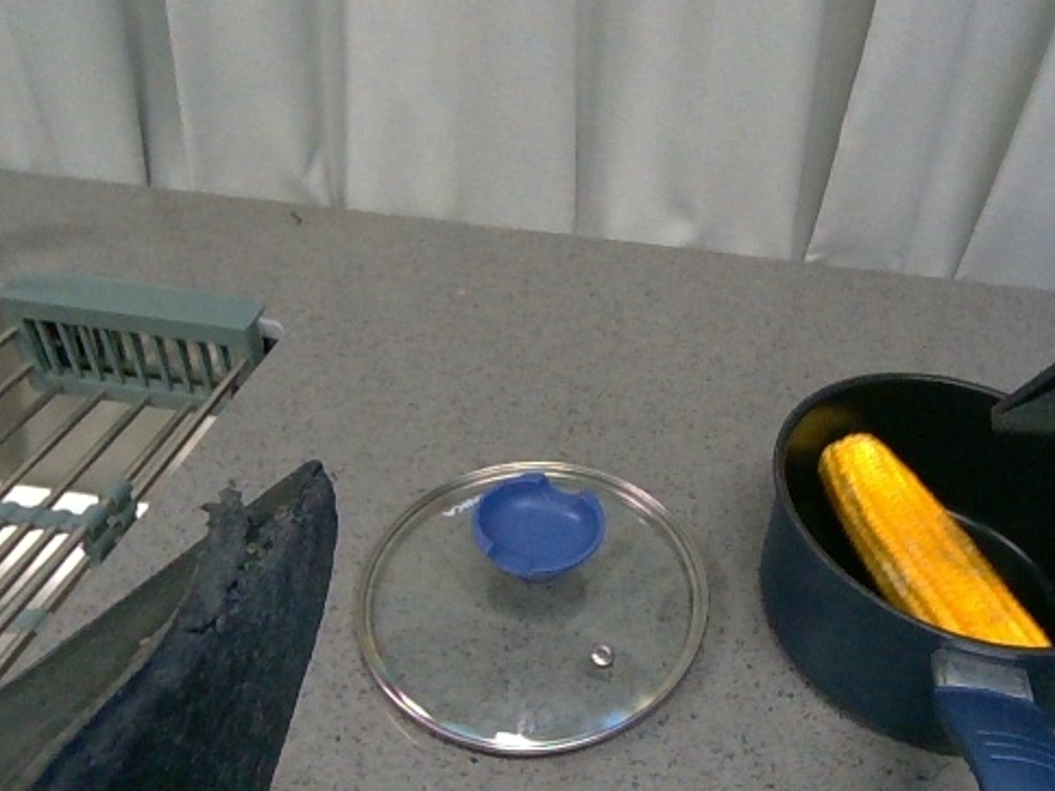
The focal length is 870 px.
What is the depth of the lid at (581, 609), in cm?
41.1
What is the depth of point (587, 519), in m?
0.400
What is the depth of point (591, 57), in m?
0.663
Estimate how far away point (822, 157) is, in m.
0.678
